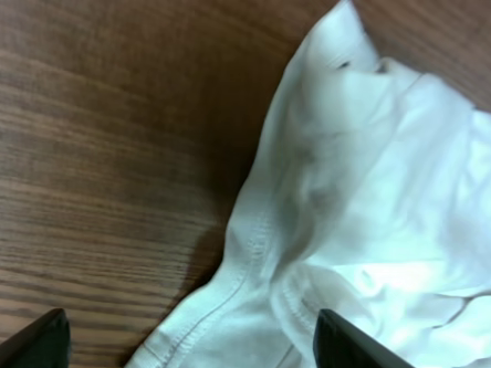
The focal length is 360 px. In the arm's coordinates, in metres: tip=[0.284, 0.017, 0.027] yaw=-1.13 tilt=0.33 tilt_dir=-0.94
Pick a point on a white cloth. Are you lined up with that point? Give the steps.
White cloth: pixel (373, 235)
Going straight down, the gripper lands at: (156, 249)
Error right in the picture ≈ 0.074 m
Error up in the picture ≈ 0.007 m
Picture right, in the arm's axes = (cos(yaw), sin(yaw)) = (cos(-1.13), sin(-1.13)) = (0.427, -0.904)
Picture up, in the arm's axes = (-sin(yaw), cos(yaw)) = (0.904, 0.427)
Move = error right × picture right + error up × picture up = 0.074 × (0.427, -0.904) + 0.007 × (0.904, 0.427) = (0.038, -0.064) m
Target = tip + move = (0.284, 0.017) + (0.038, -0.064) = (0.322, -0.047) m
Length of the move = √(0.038² + (-0.064)²) = 0.074 m
Lined up (within 0.02 m)? 0.074 ≥ 0.02, so no
